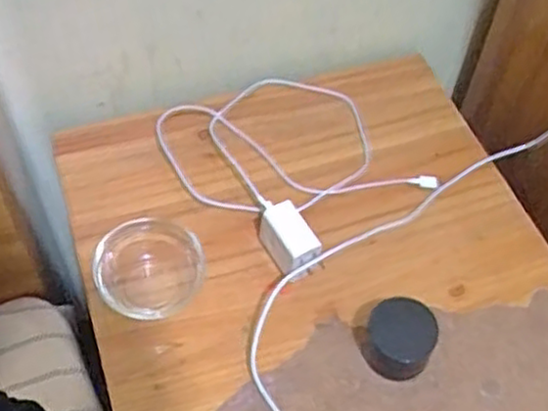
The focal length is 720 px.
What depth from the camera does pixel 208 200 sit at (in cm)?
66.1

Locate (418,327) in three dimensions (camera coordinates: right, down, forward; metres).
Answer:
(0.111, 0.094, 0.560)

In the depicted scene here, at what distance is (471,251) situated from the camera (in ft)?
2.100

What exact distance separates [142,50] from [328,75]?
0.656 feet

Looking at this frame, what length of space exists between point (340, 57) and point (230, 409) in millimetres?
386

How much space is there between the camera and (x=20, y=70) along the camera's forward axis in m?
0.646

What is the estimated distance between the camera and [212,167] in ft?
2.231

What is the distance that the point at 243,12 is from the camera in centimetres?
67.8

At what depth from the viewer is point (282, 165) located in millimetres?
693

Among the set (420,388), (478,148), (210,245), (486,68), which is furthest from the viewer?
(486,68)

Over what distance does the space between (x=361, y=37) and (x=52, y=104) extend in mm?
318

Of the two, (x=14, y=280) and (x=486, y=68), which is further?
(x=486, y=68)

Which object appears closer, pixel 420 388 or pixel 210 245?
pixel 420 388

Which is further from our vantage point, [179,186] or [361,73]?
[361,73]

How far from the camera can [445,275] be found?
0.629m

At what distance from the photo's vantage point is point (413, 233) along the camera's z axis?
647 millimetres

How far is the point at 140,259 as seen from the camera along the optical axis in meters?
0.610

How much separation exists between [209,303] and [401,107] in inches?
11.44

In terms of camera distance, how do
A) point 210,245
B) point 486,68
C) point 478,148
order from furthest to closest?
point 486,68
point 478,148
point 210,245

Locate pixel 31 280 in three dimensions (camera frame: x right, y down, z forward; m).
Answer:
(-0.207, 0.064, 0.612)

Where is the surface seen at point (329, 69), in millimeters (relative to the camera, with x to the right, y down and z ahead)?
(58, -142, 762)

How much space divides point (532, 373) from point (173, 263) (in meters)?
0.305

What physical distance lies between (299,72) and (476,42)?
202mm
